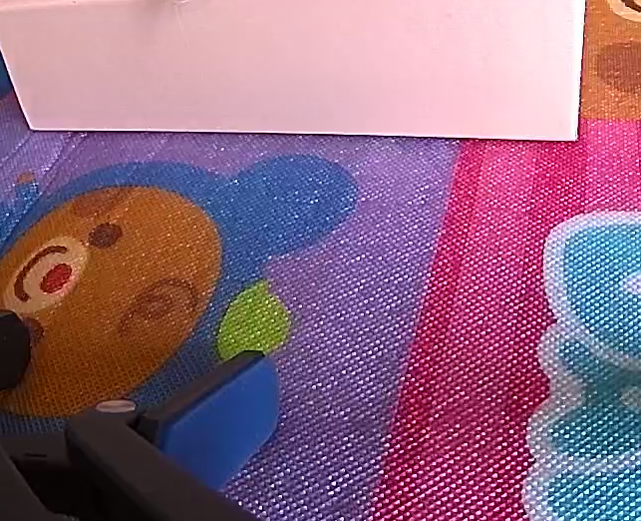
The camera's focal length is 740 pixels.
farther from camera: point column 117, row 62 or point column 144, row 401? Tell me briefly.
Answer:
Point column 117, row 62.
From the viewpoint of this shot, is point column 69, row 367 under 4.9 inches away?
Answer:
no
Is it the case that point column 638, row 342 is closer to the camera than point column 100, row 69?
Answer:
yes
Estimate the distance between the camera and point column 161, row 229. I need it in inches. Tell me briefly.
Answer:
About 8.4 inches from the camera.
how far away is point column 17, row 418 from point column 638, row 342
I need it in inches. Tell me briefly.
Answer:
Around 5.8 inches, point to point.
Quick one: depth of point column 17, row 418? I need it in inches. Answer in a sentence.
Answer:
It's about 6.7 inches away.
